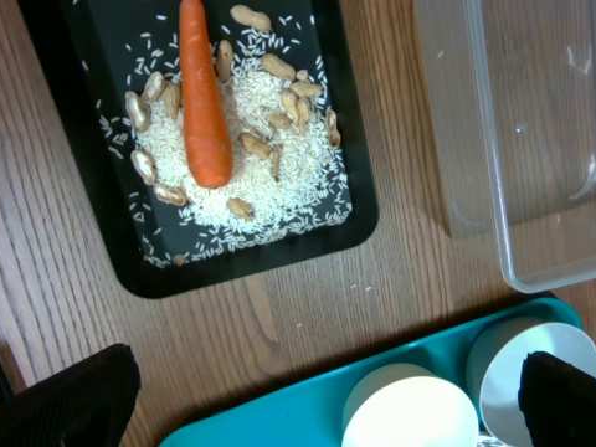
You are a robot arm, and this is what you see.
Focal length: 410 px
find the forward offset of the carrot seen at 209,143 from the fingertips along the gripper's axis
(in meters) 0.193 meters
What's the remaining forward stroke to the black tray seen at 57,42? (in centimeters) 21.0 centimeters
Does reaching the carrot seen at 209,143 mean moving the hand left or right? Left
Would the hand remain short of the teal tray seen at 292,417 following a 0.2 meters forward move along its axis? No
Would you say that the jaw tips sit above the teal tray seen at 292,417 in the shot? Yes
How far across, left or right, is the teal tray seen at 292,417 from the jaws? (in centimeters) Left 3.3 centimeters
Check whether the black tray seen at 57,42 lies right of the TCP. No
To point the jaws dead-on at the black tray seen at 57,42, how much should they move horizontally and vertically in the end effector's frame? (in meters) Left 0.175 meters, then up 0.064 meters
